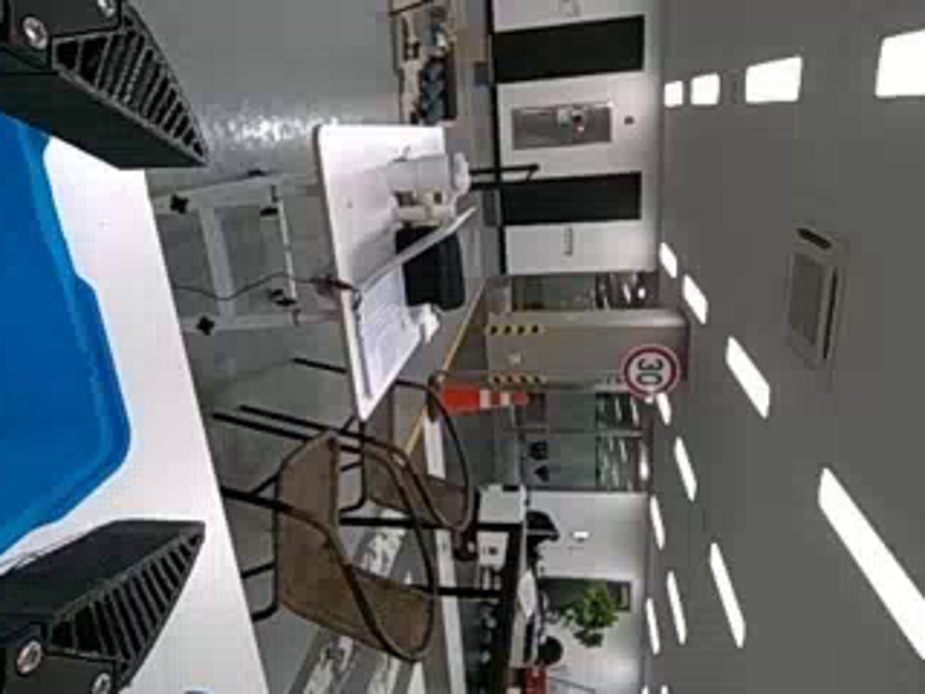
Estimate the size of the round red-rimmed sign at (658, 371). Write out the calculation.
Physical size ≈ 46.4 cm
Edge pixels: (622, 371), (680, 371)
Size in pixels = 680 − 622 = 58 px
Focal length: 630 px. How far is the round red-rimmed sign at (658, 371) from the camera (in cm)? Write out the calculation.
Distance = focal length × physical size ÷ size in pixels = 630 × 46.4 ÷ 58 = 504.0 cm
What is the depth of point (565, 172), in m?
9.383
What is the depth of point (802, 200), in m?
4.230
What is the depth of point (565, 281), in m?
10.295
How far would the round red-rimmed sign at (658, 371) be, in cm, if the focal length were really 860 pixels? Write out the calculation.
Distance = focal length × physical size ÷ size in pixels = 860 × 46.4 ÷ 58 = 688.0 cm
